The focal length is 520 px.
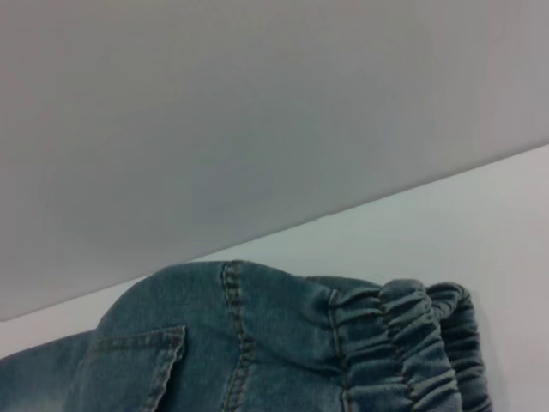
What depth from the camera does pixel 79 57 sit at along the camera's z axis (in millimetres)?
315

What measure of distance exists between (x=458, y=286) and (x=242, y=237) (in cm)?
18.9

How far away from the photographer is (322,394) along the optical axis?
244mm

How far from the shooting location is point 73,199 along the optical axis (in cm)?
39.7

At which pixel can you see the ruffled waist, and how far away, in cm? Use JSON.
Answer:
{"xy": [411, 335], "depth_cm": 24.0}

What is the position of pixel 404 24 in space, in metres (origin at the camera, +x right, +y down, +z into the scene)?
(0.067, -0.099, 0.283)

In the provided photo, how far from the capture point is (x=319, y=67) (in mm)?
305

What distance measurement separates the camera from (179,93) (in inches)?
12.79

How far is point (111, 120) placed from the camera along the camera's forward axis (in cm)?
34.3

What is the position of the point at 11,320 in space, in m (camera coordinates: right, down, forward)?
(-0.263, 0.111, 0.514)

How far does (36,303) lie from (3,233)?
3.74 inches

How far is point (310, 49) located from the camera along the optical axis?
0.980 feet

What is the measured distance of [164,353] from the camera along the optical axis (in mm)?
300

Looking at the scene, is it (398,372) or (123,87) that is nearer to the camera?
(398,372)

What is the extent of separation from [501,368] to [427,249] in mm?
87

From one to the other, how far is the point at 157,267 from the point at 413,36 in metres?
0.279

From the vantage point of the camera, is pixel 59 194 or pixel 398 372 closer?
pixel 398 372
